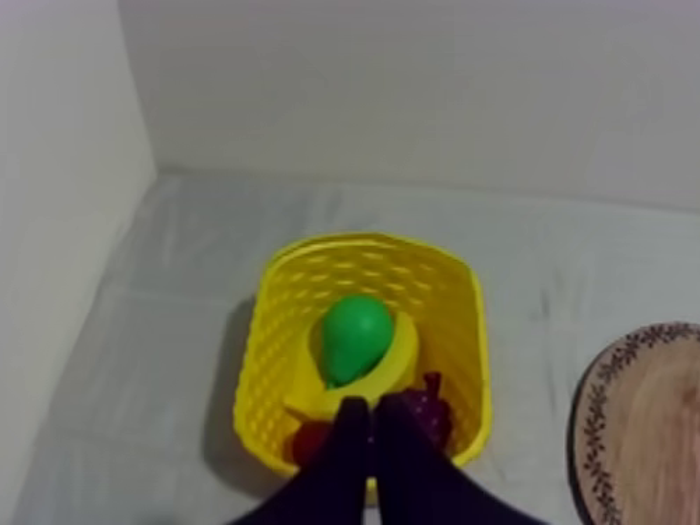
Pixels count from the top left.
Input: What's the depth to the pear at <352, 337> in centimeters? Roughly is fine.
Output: 48
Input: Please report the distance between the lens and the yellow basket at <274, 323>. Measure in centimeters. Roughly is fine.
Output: 46
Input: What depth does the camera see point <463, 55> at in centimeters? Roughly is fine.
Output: 56
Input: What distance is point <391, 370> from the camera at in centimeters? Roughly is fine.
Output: 49
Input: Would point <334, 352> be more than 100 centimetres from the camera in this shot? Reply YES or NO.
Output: NO.
